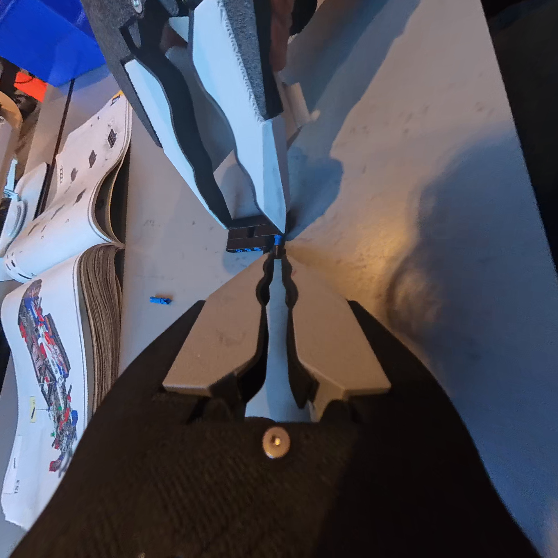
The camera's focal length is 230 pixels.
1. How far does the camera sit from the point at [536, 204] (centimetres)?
It's roughly 10.1 centimetres from the lens.
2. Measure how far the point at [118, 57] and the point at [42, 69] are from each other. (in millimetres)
About 594 millimetres, straight-line.
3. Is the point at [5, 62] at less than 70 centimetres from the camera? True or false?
False
